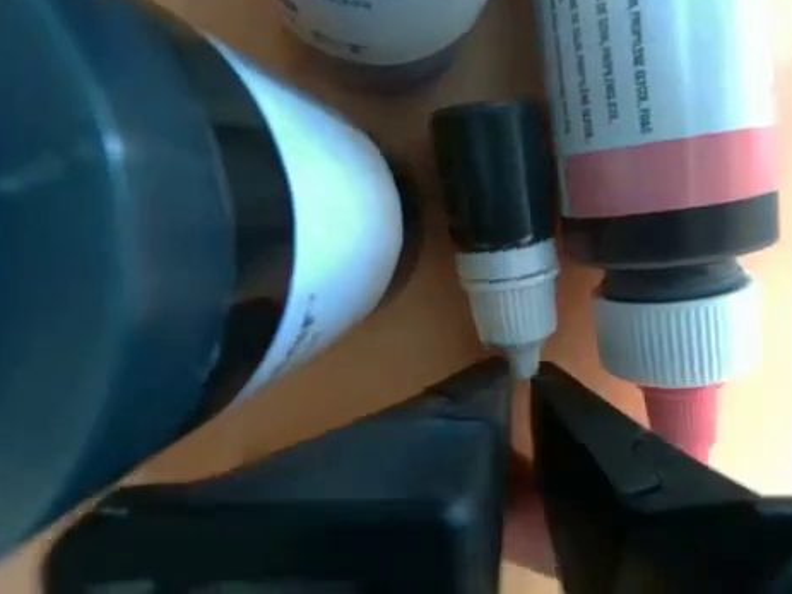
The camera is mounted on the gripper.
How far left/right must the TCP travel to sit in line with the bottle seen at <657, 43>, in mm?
right by 15
